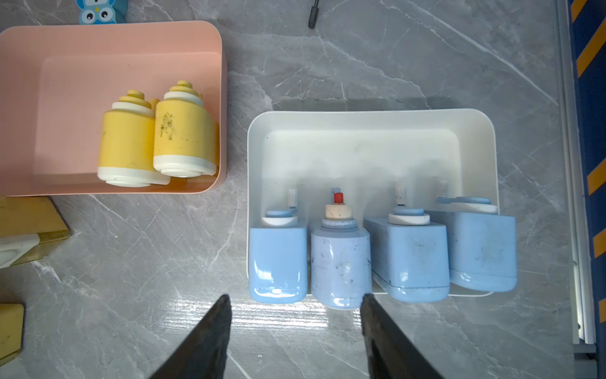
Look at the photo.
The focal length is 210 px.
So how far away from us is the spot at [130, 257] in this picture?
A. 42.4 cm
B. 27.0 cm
B
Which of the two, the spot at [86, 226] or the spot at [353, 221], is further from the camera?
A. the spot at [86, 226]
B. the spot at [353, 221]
A
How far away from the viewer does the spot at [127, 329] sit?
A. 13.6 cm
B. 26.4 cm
B
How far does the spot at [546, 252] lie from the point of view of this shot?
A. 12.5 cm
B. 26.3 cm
B
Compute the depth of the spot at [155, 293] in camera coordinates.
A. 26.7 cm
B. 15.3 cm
A
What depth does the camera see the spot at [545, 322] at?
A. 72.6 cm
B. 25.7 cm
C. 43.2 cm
B
